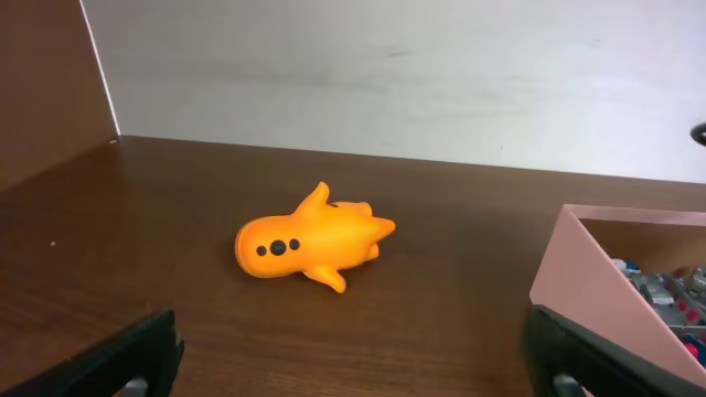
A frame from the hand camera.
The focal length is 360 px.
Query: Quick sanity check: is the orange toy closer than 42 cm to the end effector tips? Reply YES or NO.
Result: YES
